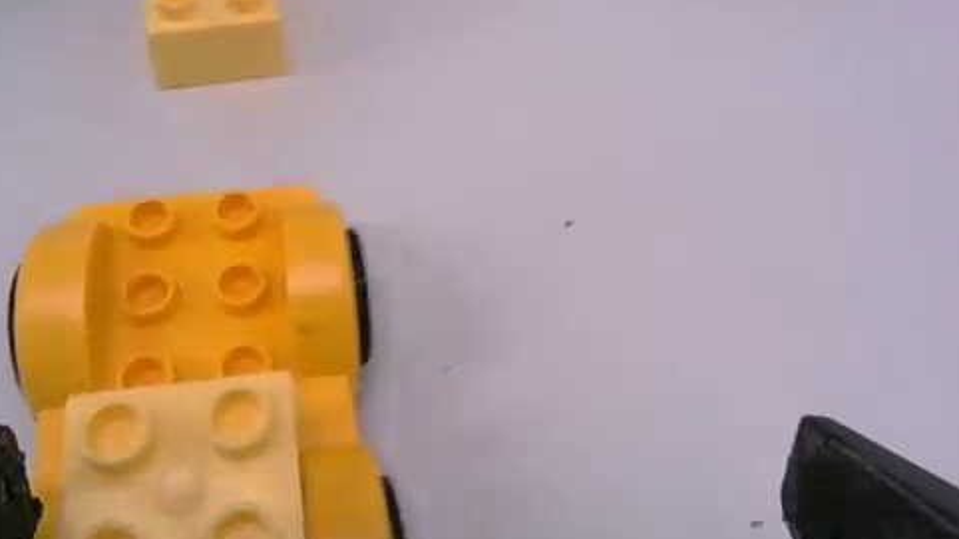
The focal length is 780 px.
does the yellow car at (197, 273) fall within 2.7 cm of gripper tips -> Nope
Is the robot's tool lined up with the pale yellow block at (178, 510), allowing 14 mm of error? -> Nope
